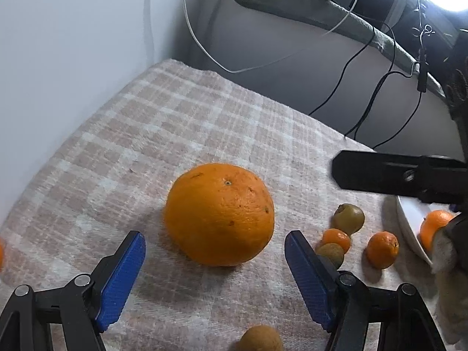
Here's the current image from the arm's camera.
### Which of the large orange at pixel [218, 212] or the small dull yellow fruit at pixel [260, 345] would need the larger backdrop to be photographed in full?
the large orange

### If the small dull yellow fruit at pixel [260, 345] and the large orange at pixel [218, 212] were each laid flat in a case, which would need the longer case, the large orange at pixel [218, 212] or the small dull yellow fruit at pixel [260, 345]?
the large orange

